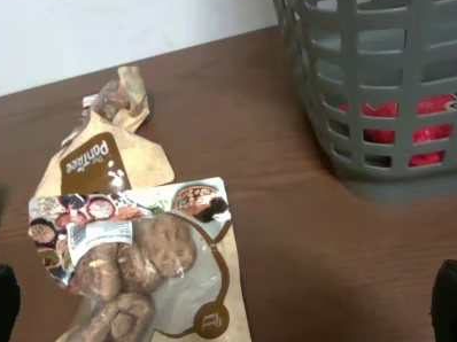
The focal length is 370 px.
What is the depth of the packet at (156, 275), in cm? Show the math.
True span ≈ 12.7 cm
Edge pixels: (60, 284), (238, 268)
Span in the image = √((238 − 60)² + (284 − 268)²) = 179 px
Depth = focal length × true span ÷ span in the image = 370 × 12.7 ÷ 179 = 26.3 cm
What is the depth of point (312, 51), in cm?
21.0
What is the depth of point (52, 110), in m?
0.564
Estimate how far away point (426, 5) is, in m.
0.165
